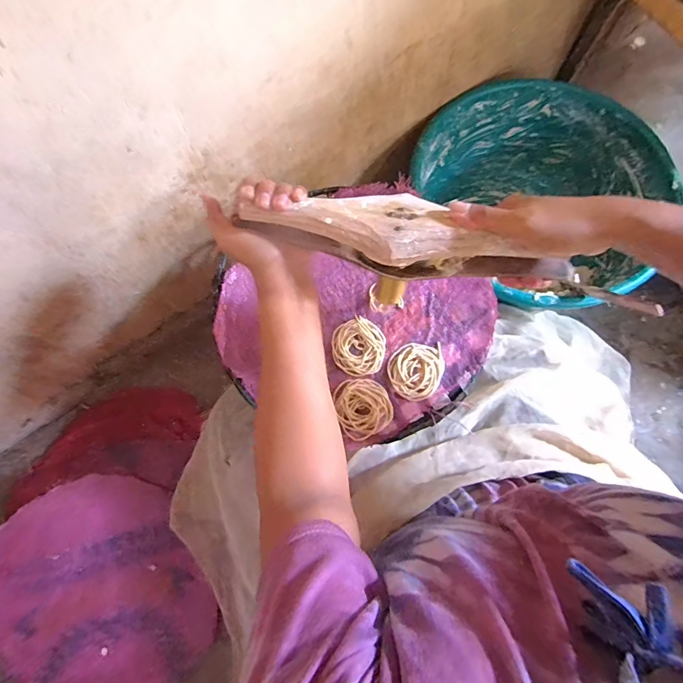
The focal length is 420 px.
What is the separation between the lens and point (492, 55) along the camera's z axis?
73.9cm

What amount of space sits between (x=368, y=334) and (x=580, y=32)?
0.828 metres

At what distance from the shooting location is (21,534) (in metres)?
0.710

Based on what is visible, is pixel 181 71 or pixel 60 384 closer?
pixel 181 71

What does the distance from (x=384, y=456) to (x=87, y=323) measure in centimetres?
48.9

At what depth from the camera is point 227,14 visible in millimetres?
404

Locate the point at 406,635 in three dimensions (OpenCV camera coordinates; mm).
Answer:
(35, 158, 232)

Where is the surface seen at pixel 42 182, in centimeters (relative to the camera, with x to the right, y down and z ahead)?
(-31.0, -16.5, 42.7)

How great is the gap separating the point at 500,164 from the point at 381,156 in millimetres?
305

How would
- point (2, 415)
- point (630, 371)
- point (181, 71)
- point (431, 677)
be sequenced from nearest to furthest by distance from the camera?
point (431, 677)
point (181, 71)
point (2, 415)
point (630, 371)

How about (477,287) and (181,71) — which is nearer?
(181,71)

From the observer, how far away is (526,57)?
2.639ft

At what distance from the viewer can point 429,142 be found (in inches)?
30.23

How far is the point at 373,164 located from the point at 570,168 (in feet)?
1.380

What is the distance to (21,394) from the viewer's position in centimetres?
68.2

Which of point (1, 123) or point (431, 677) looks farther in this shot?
point (1, 123)

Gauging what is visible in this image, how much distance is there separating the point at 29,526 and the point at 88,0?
772mm

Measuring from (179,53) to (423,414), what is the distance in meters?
0.466

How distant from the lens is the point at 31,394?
700 mm

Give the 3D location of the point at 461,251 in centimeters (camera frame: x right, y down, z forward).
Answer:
(10.7, -8.1, 37.2)

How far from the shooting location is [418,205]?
38.4 centimetres

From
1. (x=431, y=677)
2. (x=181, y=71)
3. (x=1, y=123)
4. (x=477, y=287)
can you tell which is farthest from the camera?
(x=477, y=287)

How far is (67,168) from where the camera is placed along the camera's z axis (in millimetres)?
433
